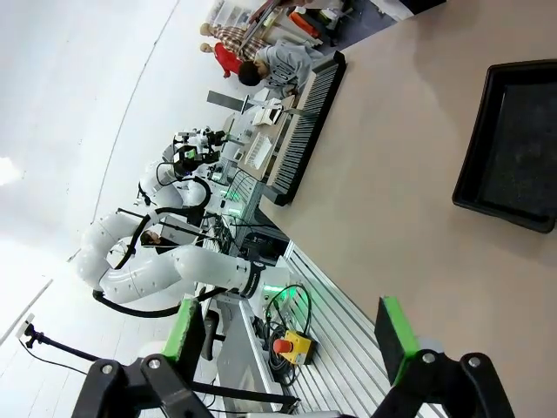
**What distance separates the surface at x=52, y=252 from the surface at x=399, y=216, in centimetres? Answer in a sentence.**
The surface at x=52, y=252 and the surface at x=399, y=216 sit about 515.9 cm from each other.

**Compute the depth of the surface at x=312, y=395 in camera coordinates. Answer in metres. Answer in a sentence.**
From the lens, the surface at x=312, y=395 is about 0.724 m away.

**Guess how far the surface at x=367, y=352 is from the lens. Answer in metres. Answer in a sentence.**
Along the camera's viewing axis, the surface at x=367, y=352 is 0.614 m out.

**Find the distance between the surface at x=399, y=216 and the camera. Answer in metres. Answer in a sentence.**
The z-distance from the camera to the surface at x=399, y=216 is 0.452 m.

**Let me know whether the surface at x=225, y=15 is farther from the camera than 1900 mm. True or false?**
true

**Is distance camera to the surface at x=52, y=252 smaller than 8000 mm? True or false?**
true

